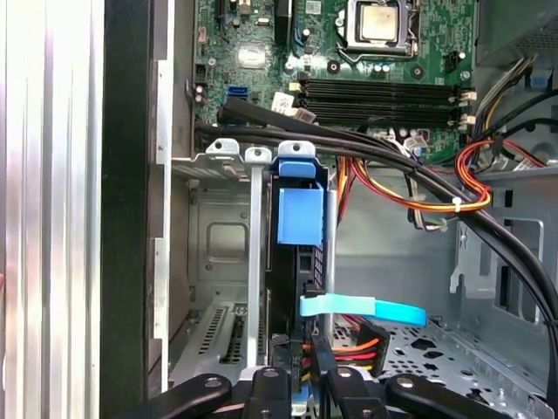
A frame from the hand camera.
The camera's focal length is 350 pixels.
**Question:** I'm curious how wide the smooth blue plastic latch at (301, 205) is. I need it in centimeters. Digits only.
**Answer:** 2

